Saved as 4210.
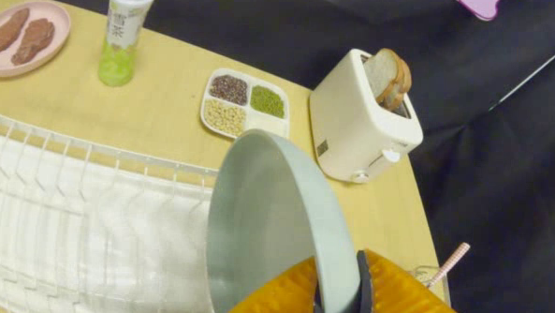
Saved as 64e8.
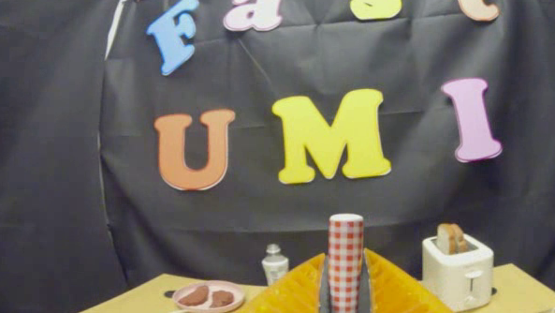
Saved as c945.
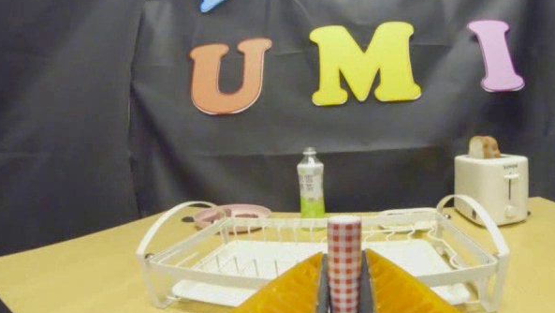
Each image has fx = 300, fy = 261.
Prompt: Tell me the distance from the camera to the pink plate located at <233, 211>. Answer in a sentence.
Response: The range from the camera to the pink plate located at <233, 211> is 902 mm.

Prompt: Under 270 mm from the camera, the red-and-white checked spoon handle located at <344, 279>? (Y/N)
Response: Y.

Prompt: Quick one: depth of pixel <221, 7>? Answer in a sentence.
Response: From the viewpoint of this photo, pixel <221, 7> is 1098 mm away.

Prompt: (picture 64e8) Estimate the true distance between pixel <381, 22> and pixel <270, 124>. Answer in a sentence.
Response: Measured point to point, pixel <381, 22> and pixel <270, 124> are 583 mm apart.

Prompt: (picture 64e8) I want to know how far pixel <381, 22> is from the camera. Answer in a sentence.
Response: From where the picture was taken, pixel <381, 22> is about 949 mm away.

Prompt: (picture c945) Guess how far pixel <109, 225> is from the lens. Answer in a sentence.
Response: The z-distance from the camera to pixel <109, 225> is 995 mm.

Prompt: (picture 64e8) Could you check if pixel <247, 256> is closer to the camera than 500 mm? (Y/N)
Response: N.

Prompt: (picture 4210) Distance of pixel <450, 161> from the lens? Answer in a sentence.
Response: Pixel <450, 161> sits 964 mm from the camera.

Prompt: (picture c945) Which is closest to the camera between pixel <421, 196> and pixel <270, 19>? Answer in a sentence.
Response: In the depth comparison of pixel <421, 196> and pixel <270, 19>, the closer one is pixel <421, 196>.

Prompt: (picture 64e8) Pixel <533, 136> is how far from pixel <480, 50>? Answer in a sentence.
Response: Pixel <533, 136> lies at a distance from pixel <480, 50> of about 413 mm.

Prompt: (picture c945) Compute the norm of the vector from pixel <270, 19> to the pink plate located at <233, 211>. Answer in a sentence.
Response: The pink plate located at <233, 211> lies at a distance from pixel <270, 19> of about 800 mm.

